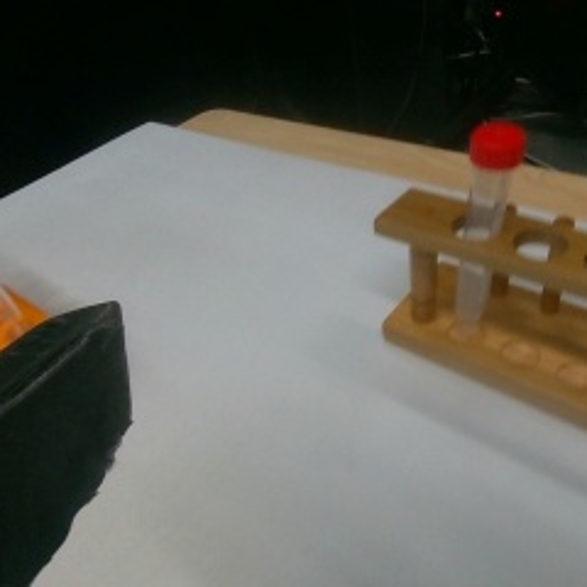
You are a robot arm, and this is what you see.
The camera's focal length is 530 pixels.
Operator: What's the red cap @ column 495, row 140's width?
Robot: 0.8 inches.
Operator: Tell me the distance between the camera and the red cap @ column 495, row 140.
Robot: 8.0 inches.
